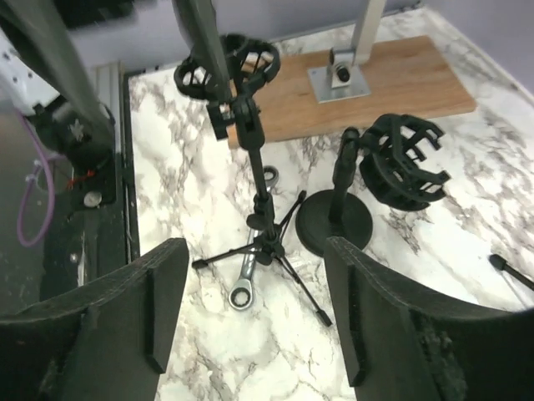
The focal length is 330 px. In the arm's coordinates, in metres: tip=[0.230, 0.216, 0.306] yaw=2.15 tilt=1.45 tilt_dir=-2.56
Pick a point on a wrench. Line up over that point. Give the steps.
Wrench: at (242, 294)
Going straight down, the gripper lands at: (279, 351)
Error right in the image ≈ -0.047 m
Error up in the image ≈ 0.071 m
Image right, in the arm's axes = (cos(yaw), sin(yaw)) = (cos(2.15), sin(2.15)) = (-0.547, 0.837)
Image up, in the arm's axes = (-sin(yaw), cos(yaw)) = (-0.837, -0.547)
Move = error right * image right + error up * image up = -0.047 * (-0.547, 0.837) + 0.071 * (-0.837, -0.547) = (-0.034, -0.078) m
New position = tip + move = (0.230, 0.216) + (-0.034, -0.078) = (0.196, 0.138) m
Distance to move = sqrt((-0.034)^2 + (-0.078)^2) = 0.085 m
Lined up already (within 0.02 m)? 0.085 >= 0.02, so no
